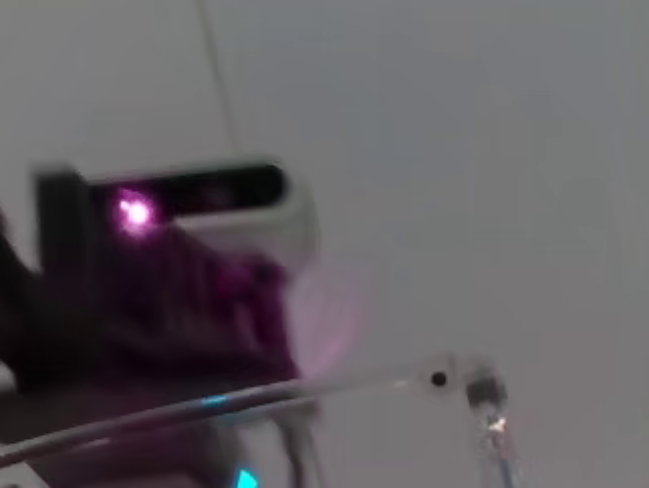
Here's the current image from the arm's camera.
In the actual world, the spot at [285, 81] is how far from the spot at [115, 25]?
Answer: Straight line: 127 mm.
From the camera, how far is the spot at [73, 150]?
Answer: The camera is 845 mm from the spot at [73, 150].
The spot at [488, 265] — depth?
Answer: Roughly 866 mm from the viewpoint.
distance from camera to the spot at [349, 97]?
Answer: I'd estimate 868 mm.
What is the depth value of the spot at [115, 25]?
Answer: The depth is 857 mm.
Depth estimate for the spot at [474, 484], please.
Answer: Maybe 851 mm.
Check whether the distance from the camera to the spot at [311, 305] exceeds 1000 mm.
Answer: nope
